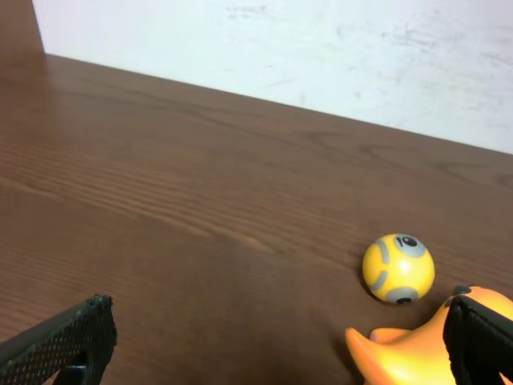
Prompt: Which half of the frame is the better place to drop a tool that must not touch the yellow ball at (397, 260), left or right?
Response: left

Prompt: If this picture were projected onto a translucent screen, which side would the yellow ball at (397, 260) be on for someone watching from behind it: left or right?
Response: left

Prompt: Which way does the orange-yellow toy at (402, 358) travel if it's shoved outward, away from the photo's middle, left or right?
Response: right

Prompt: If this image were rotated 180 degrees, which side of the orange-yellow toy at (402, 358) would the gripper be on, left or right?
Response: right

